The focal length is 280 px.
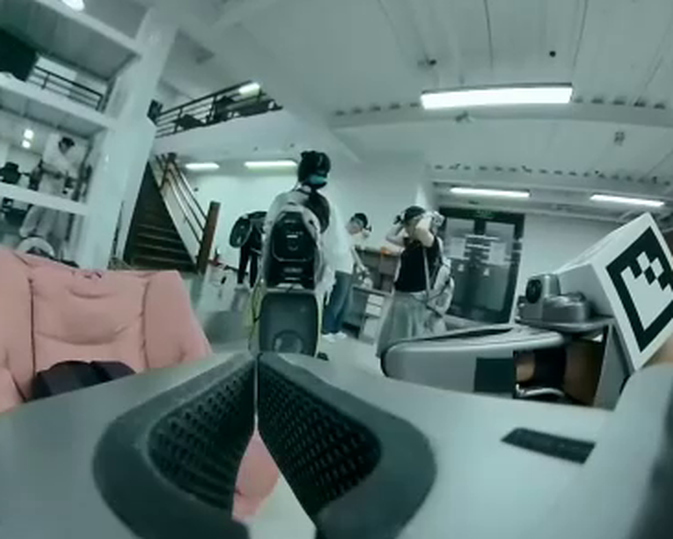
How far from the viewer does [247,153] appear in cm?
472.4

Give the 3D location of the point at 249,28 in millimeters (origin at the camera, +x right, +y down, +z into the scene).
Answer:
(-643, -2115, 1796)

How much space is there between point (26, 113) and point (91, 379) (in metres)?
1.490

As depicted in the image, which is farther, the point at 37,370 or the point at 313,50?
the point at 313,50

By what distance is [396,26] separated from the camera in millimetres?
1725

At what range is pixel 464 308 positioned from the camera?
6.055 meters

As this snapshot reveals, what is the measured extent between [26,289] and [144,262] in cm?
349.8

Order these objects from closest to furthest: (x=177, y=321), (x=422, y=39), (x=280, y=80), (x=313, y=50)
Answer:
(x=177, y=321) → (x=422, y=39) → (x=313, y=50) → (x=280, y=80)

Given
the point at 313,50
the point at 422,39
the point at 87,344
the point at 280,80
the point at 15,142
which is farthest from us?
the point at 15,142

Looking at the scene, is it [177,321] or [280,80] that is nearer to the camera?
[177,321]

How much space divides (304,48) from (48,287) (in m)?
2.691

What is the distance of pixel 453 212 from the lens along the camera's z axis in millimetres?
6150

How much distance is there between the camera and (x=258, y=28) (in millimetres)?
1801

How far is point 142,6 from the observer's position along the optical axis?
3.750 feet

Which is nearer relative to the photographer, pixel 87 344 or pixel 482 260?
pixel 87 344

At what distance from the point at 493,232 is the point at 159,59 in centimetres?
644.6

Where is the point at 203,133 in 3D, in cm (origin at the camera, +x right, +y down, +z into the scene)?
(-242.9, -256.1, 438.0)

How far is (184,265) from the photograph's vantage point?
4.094 metres

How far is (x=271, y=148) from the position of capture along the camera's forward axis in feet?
14.986

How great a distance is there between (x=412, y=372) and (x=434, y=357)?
0.049ft

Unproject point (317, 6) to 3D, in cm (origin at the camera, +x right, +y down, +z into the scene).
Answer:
(-0.8, -196.1, 156.2)

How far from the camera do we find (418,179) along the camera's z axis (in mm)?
4135

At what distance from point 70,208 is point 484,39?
2.910 metres
